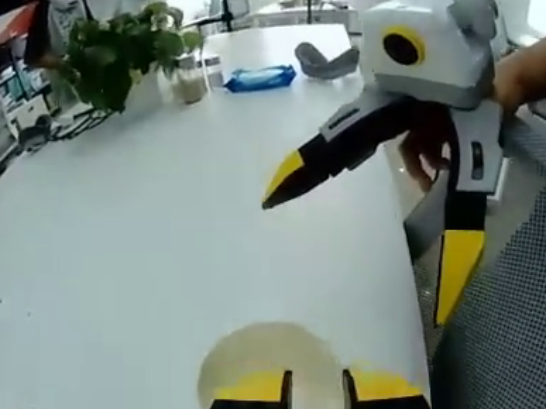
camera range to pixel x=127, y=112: 70.9 cm
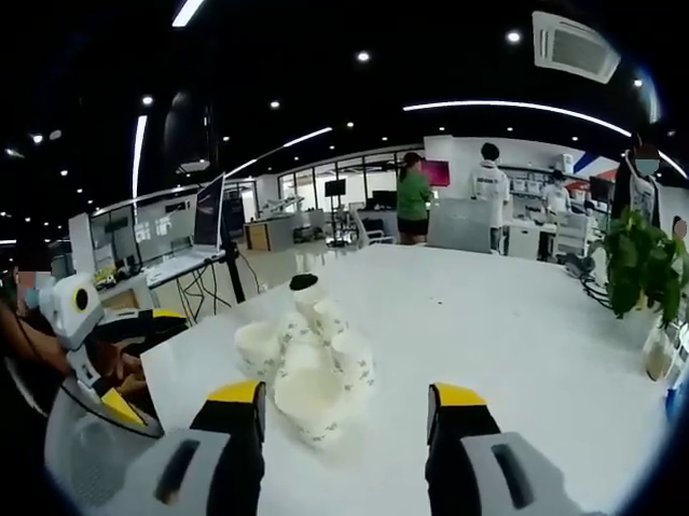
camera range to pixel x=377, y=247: 120.9 cm
